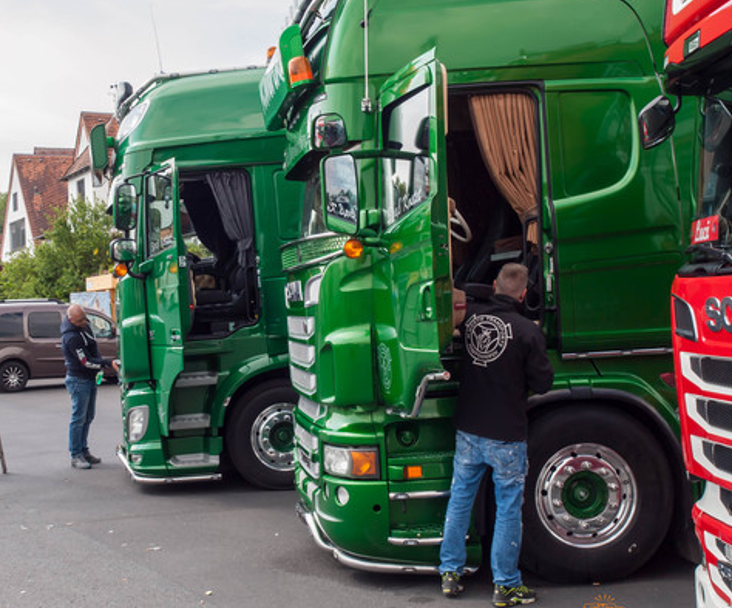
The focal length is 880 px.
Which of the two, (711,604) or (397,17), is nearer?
(711,604)

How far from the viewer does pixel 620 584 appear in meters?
5.31

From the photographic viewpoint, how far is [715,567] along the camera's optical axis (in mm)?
3822

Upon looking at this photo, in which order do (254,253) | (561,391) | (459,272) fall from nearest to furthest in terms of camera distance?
(561,391) → (459,272) → (254,253)

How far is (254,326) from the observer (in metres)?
8.22

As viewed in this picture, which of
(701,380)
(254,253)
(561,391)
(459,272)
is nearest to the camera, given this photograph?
(701,380)

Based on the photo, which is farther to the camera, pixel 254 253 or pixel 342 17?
pixel 254 253

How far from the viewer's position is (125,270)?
8580mm

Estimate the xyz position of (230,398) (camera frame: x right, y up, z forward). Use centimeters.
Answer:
(-125, -88, 807)

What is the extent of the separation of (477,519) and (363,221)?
1.87 meters

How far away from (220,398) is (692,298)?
16.7ft

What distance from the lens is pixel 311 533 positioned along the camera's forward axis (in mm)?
6119

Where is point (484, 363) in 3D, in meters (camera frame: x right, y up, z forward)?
(0.65, -0.33, 4.88)

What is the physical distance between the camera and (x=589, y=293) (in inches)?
204

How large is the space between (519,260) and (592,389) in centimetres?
112

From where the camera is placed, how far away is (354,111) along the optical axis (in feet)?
17.3

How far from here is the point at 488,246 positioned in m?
6.22

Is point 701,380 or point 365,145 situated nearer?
point 701,380

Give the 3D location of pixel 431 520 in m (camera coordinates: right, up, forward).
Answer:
(0.38, -1.27, 5.20)

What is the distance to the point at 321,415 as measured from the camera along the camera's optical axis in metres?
5.44

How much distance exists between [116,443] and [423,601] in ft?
23.5

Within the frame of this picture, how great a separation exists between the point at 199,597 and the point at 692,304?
332 cm

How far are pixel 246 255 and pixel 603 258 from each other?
426 cm
